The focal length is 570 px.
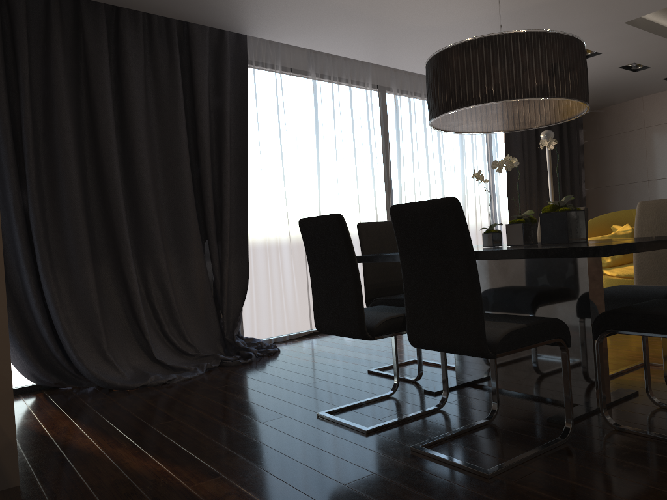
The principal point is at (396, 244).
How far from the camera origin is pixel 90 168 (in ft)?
12.7

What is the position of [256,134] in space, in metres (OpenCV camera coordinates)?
(-1.21, -0.95, 4.93)

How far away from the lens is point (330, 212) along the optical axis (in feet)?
18.2

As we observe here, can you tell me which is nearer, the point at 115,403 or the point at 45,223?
the point at 115,403

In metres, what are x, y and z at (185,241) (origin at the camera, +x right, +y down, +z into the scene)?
(-1.59, -0.02, 4.31)

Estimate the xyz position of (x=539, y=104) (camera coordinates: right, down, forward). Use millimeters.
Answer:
(672, -656, 2689)

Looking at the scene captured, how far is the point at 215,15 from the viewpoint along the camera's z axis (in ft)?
13.3

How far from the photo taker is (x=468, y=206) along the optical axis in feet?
23.0

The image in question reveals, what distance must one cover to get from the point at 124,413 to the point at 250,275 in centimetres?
190

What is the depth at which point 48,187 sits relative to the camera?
368cm

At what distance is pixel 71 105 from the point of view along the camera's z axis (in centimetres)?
377

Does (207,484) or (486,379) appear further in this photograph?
(486,379)

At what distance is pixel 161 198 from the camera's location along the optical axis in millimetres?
4247

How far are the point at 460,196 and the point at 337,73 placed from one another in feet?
7.10

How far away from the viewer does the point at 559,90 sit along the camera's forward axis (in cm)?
257

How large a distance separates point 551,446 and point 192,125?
361cm

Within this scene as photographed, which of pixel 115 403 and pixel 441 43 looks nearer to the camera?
pixel 115 403

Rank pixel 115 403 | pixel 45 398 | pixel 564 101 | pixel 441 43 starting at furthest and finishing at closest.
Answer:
pixel 441 43, pixel 45 398, pixel 115 403, pixel 564 101

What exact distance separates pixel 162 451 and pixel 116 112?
8.59 ft

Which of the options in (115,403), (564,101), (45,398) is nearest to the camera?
(564,101)

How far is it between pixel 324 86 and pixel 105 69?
7.05ft

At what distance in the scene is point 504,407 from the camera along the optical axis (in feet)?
8.93

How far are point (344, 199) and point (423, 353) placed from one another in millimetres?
2062
